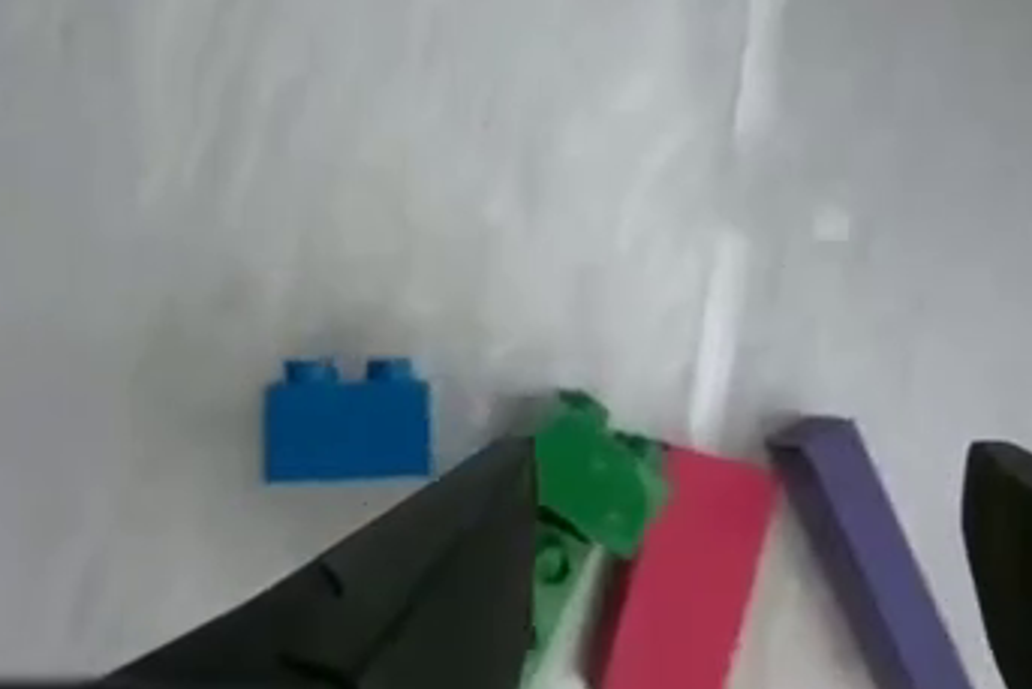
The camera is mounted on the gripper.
Question: What's the end-to-end length of the small green block at column 600, row 464? I need it in millimeters. Format: JSON
Answer: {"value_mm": 32}

Question: Is the small green block at column 600, row 464's width under 10 millimeters? Format: JSON
Answer: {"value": false}

Question: What's the camera's distance to the small green block at column 600, row 464? I need it in millimeters. Format: JSON
Answer: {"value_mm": 205}

Question: Planning a pinch grasp: is the blue block at column 344, row 428 narrower than the 30 millimeters finger gap? Format: JSON
Answer: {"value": true}

Question: Estimate the distance between the camera and the purple bar at column 819, row 455. I need it in millimeters. Format: JSON
Answer: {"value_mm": 232}

Question: What is the real-world size of the blue block at column 344, row 428 at its longest? I need it in millimeters. Format: JSON
Answer: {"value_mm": 31}

